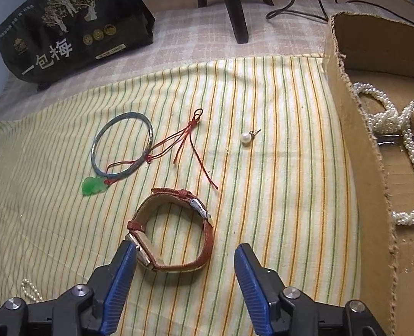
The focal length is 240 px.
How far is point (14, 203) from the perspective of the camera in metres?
0.220

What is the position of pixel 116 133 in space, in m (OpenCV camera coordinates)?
(-0.090, -0.036, 0.221)

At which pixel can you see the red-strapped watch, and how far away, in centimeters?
[175, 232], 16.5 centimeters

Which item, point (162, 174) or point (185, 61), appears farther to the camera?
point (185, 61)

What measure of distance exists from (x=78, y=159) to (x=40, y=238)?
9.5 centimetres

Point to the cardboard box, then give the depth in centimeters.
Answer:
[366, 163], 11.0 centimeters

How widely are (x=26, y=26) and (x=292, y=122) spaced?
0.367 metres

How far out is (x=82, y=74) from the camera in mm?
297

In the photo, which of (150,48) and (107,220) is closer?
(107,220)

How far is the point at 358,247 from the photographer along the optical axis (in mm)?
130

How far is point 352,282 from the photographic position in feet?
0.399

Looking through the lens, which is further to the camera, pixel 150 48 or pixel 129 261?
pixel 150 48

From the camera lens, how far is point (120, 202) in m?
0.186

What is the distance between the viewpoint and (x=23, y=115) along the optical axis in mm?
299

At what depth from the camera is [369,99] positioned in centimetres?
16.6

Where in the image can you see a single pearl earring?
(246, 137)

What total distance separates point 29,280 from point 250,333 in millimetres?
220

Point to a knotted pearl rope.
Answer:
[409, 145]

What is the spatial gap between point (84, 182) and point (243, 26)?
0.250 m

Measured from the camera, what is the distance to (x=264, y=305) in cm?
6.7

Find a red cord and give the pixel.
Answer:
[180,139]

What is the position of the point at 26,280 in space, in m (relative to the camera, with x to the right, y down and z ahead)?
(-0.188, 0.116, 0.172)

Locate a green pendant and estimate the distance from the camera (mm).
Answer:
(93,186), 200 mm
